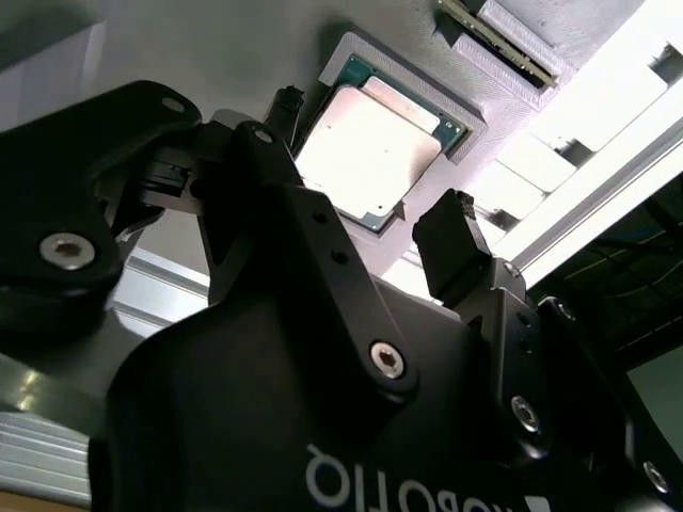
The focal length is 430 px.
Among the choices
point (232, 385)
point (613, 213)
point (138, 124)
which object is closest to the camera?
point (232, 385)

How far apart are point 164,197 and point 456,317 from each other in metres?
0.078

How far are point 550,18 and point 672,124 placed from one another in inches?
2.85

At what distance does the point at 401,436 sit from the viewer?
0.225 ft

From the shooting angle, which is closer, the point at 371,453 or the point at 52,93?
the point at 371,453

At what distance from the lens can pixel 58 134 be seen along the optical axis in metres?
0.077

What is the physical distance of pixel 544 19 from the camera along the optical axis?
5.16 inches

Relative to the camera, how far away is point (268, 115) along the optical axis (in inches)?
5.18

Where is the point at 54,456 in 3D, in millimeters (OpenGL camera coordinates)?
(-252, -179, -371)

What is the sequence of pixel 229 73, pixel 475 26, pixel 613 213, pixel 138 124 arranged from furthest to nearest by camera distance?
pixel 613 213
pixel 229 73
pixel 475 26
pixel 138 124

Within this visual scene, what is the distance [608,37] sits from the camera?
135 mm

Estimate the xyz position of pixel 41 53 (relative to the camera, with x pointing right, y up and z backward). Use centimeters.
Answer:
(-8.2, 5.5, -11.4)

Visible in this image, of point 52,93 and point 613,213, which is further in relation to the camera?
point 613,213

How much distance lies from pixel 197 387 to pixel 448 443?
0.141 ft

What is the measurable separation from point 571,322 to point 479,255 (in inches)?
1.22

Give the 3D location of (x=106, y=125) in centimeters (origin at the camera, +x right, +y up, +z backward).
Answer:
(-4.7, 2.6, -8.5)

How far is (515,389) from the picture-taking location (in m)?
0.081

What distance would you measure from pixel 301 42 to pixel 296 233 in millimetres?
85

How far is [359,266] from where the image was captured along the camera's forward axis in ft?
0.276

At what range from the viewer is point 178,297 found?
0.222m

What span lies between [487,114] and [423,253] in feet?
0.181

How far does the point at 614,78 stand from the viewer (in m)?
0.152

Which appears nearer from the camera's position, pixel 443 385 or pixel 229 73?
pixel 443 385
